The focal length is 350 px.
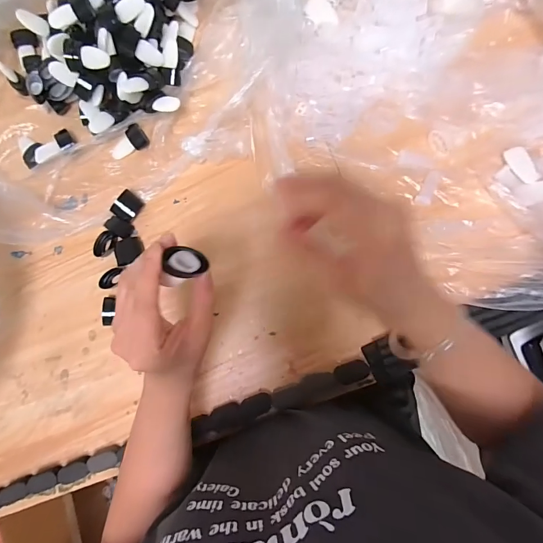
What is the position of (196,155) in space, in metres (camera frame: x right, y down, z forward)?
(-0.092, -0.139, 0.403)

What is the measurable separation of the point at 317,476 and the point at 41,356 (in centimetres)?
36.2

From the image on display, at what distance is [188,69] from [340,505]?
17.79 inches

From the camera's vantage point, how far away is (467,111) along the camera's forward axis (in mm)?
425

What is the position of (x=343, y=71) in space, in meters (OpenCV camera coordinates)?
(0.084, -0.243, 0.421)

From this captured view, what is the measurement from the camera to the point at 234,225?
0.418 metres

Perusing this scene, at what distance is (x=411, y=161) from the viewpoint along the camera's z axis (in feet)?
1.381

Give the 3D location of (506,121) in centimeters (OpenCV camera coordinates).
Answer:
(26.6, -17.4, 42.2)

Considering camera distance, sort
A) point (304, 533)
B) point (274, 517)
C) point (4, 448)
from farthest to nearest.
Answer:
1. point (4, 448)
2. point (274, 517)
3. point (304, 533)

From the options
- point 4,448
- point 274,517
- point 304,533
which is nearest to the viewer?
point 304,533

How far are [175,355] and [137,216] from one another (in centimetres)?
23.5

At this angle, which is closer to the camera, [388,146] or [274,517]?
[274,517]

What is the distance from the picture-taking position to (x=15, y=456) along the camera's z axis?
16.25 inches

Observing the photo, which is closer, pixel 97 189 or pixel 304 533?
pixel 304 533

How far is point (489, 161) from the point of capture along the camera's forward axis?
16.61 inches

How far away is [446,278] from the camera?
0.400m

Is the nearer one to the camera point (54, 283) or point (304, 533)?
point (304, 533)

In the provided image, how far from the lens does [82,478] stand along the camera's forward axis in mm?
404

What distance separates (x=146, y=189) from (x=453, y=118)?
1.247ft

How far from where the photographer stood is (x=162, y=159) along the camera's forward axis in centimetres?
42.2

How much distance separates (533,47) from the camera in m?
0.430

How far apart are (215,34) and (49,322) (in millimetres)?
416

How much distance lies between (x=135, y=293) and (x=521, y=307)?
38.0cm
